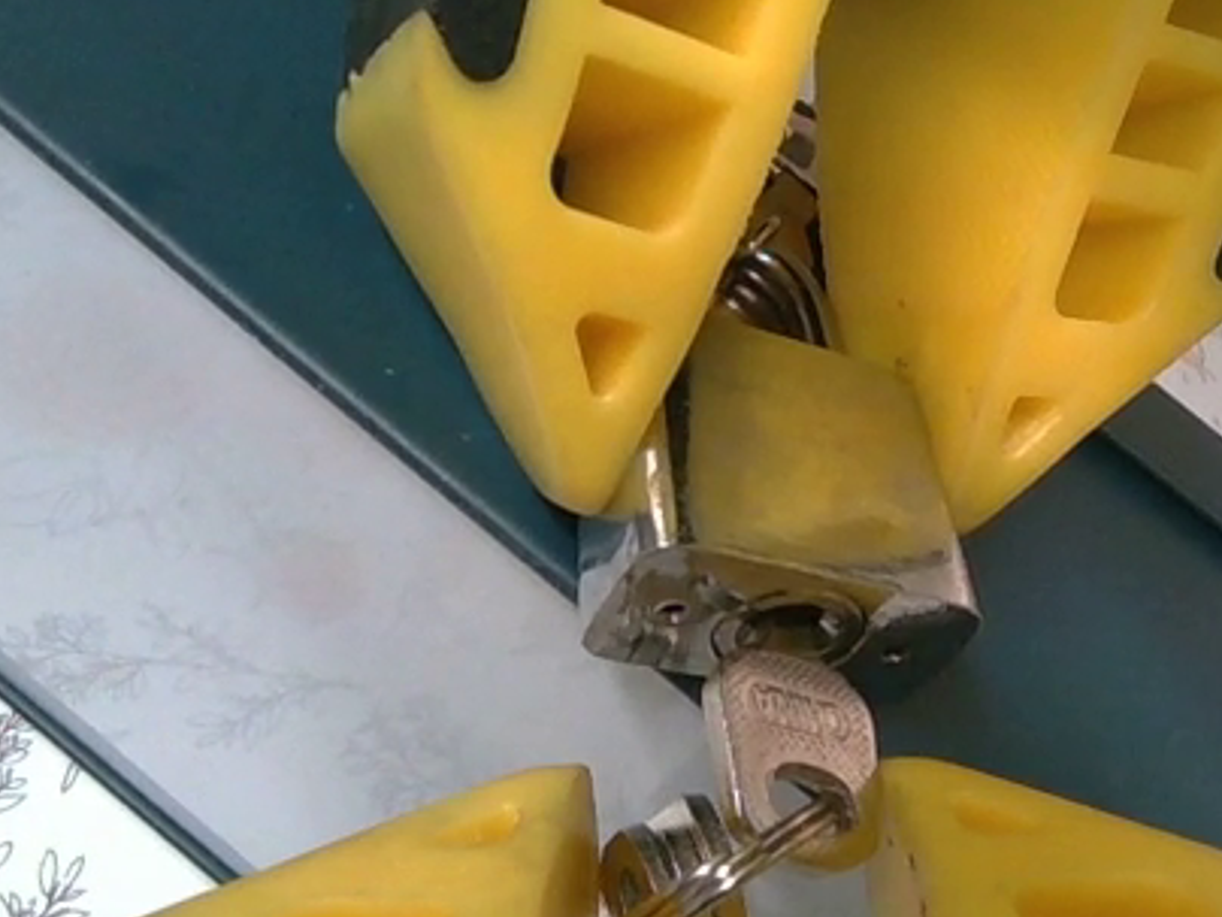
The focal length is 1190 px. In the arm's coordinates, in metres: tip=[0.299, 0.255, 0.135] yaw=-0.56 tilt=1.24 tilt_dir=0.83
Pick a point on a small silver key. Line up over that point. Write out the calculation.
Small silver key: at (790, 724)
Spot straight below the gripper: (737, 818)
Error right in the image ≈ -0.002 m
Error up in the image ≈ 0.002 m
Image right, in the arm's axes = (cos(yaw), sin(yaw)) = (cos(-0.56), sin(-0.56)) = (0.847, -0.531)
Image up, in the arm's axes = (-sin(yaw), cos(yaw)) = (0.531, 0.847)
Move = error right * image right + error up * image up = -0.002 * (0.847, -0.531) + 0.002 * (0.531, 0.847) = (-0.001, 0.003) m
Target = tip + move = (0.299, 0.255) + (-0.001, 0.003) = (0.298, 0.258) m
Distance to move = sqrt((-0.001)^2 + 0.003^2) = 0.003 m
Already lined up (within 0.02 m)? 0.003 < 0.02, so yes
